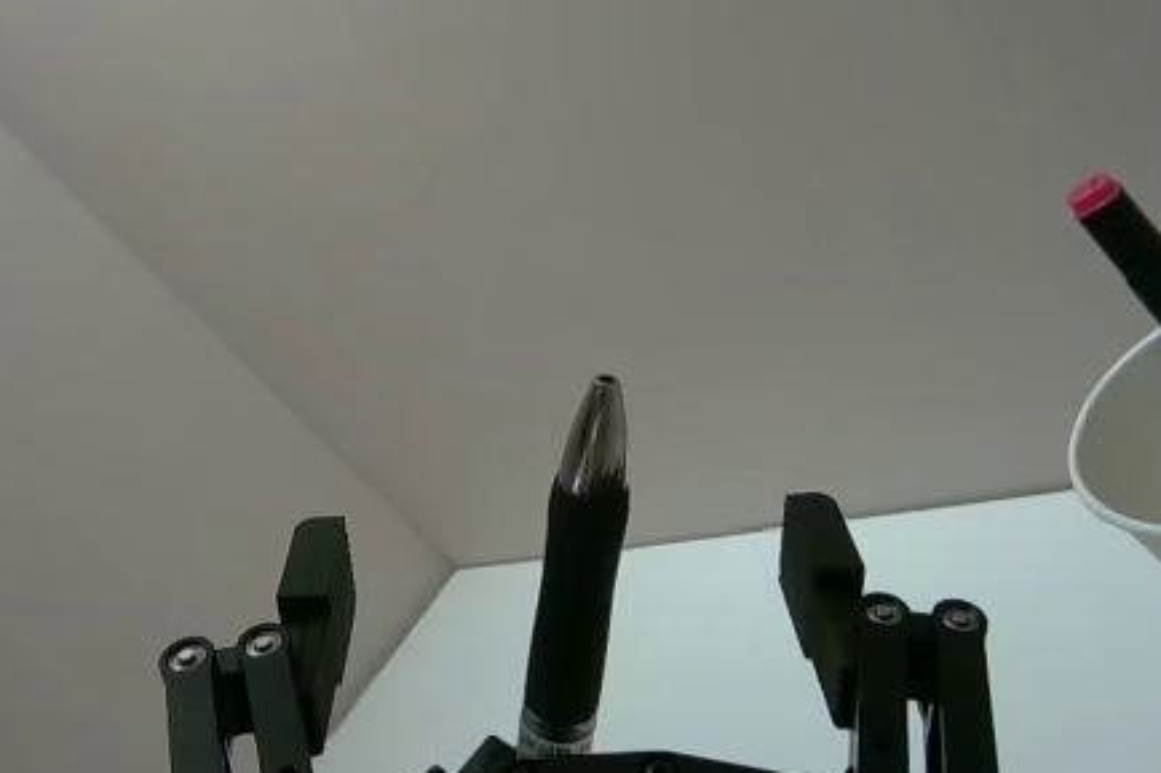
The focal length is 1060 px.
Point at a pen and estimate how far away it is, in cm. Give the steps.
Pixel: (579, 592)
Edge pixels: (543, 562), (615, 571)
Span in the image = sqrt((615 - 543)^2 + (571 - 562)^2) = 73 px
Actual span ≈ 1.0 cm
Distance = focal length * actual span / span in the image = 1060 * 1.0 / 73 = 14.5 cm
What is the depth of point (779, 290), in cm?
47.4
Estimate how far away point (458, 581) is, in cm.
86.7
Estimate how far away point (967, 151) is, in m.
0.372
